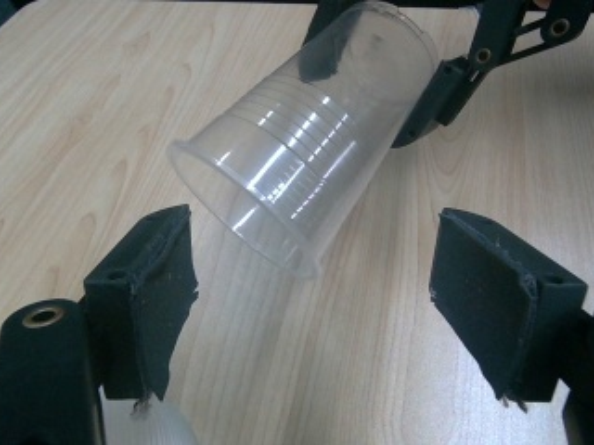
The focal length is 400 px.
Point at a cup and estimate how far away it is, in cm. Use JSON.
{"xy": [277, 165], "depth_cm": 12.5}
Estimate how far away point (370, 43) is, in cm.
14.4
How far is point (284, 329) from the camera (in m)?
0.211
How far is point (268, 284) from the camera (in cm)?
22.7
